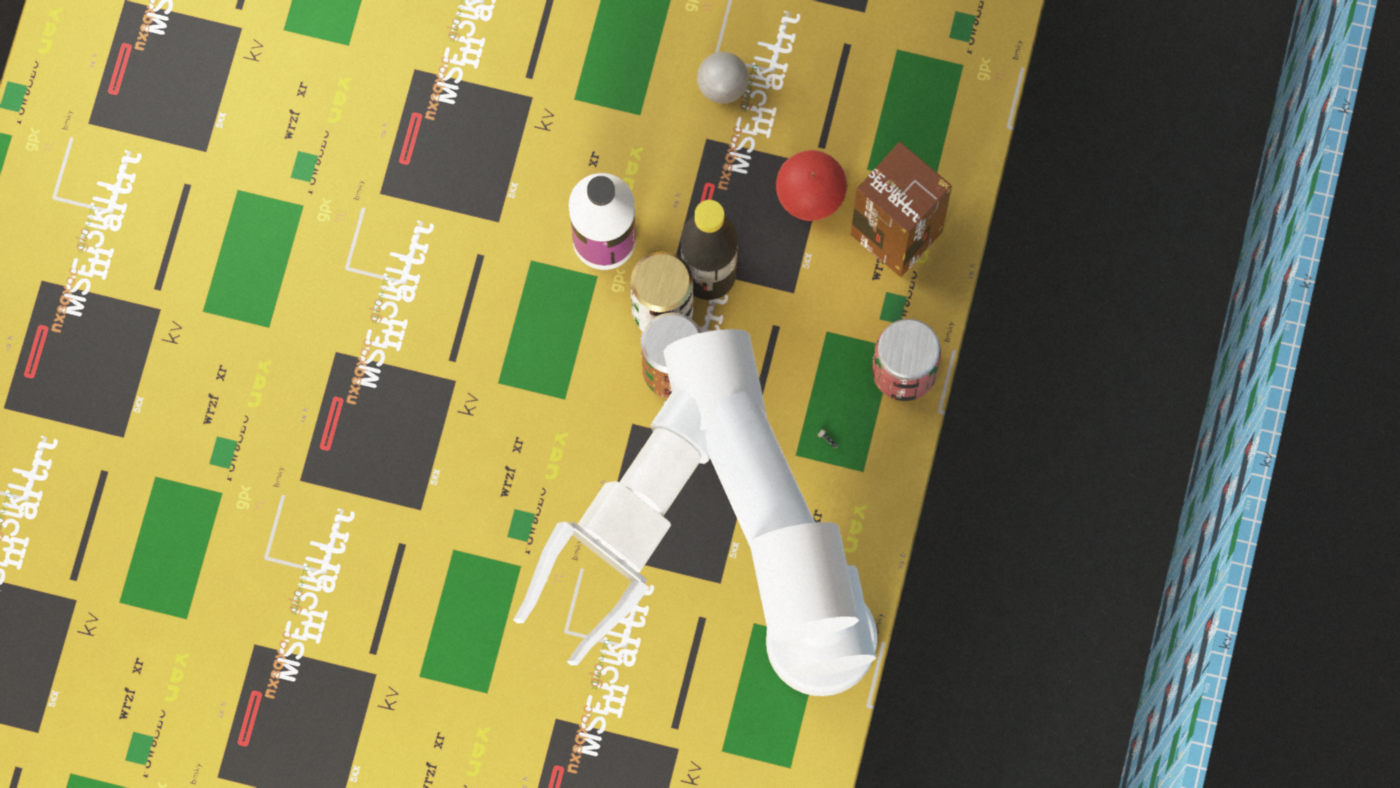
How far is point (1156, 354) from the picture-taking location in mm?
5261

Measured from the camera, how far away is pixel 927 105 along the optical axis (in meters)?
4.66

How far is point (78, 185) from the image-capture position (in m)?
4.64

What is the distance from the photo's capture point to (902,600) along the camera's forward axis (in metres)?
5.19

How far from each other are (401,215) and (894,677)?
0.94 m

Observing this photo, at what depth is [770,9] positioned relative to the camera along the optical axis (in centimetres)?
468.9

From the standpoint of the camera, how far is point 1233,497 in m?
4.40

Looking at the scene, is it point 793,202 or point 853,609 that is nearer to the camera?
point 853,609

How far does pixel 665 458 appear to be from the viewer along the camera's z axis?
4249mm

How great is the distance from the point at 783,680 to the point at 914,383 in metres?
0.34

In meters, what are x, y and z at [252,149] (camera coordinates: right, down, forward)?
(-0.491, -0.268, 4.650)

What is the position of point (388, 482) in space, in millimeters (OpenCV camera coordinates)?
(-335, 95, 4560)

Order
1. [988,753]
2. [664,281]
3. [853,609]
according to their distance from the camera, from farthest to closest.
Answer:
[988,753] > [664,281] > [853,609]

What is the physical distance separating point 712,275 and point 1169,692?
0.69 metres

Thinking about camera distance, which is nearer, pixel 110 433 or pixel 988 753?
pixel 110 433

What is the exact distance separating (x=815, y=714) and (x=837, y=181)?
0.58m

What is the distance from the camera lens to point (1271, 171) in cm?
506.9
